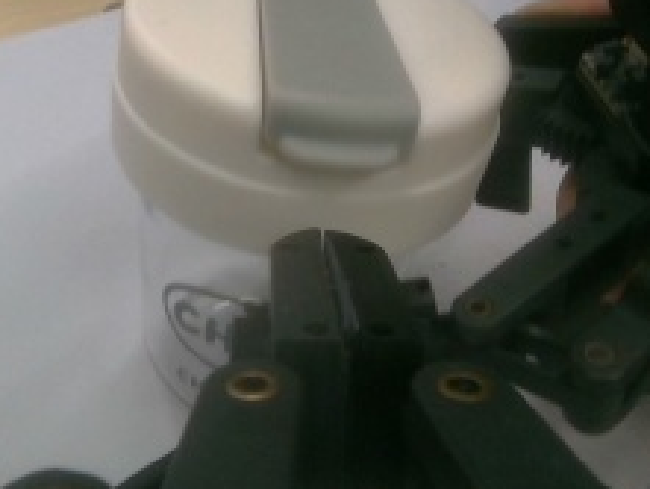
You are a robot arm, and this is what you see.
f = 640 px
Prompt: Estimate the distance from the camera to point (357, 260). Roughly is fine.
Response: Around 10 centimetres.

Prompt: Estimate the distance from the camera to point (639, 307). Roughly is fine.
Response: Around 12 centimetres.

Prompt: Estimate the distance from the camera to point (86, 30). Roughly is fine.
Response: Around 33 centimetres.

Prompt: Estimate the distance from the camera to point (216, 27). Roughly is fine.
Response: Around 12 centimetres.

Prompt: Estimate the distance from the camera to point (554, 366). Roughly is fine.
Response: Around 12 centimetres.

Prompt: Estimate the distance from the camera to point (475, 325). Roughly is fine.
Response: Around 10 centimetres.

Prompt: Compute the depth of point (154, 349) in camera coordinates. Roughly is fine.
Response: The camera is 18 centimetres from point (154, 349).

Prompt: Find the real distance, not the image one, between point (639, 307) and point (86, 30). Roughly is fine.
Response: Estimated: 31 centimetres.

